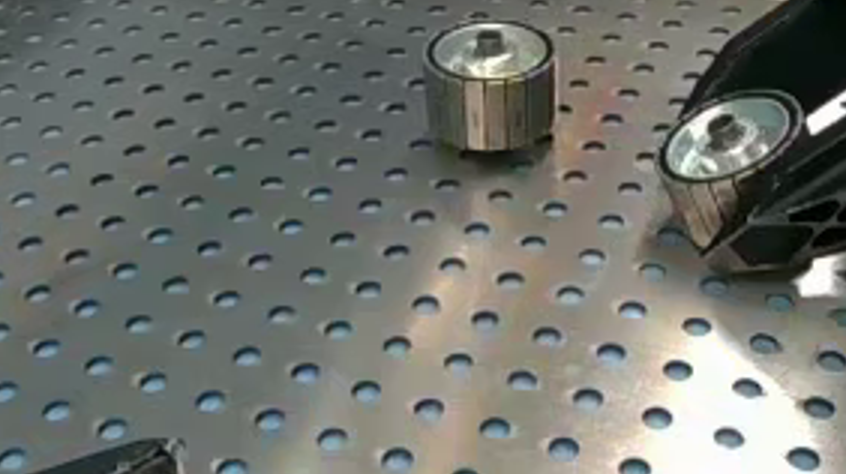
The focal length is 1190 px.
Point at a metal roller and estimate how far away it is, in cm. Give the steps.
Location: (490, 70)
Edges: (427, 87), (556, 87)
Size in pixels = 556 − 427 = 129 px
Actual size ≈ 3.3 cm
Distance = focal length × actual size / size in pixels = 1190 × 3.3 / 129 = 30.4 cm
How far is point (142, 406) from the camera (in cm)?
25.3
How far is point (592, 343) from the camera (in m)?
0.26
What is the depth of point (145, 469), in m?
0.10
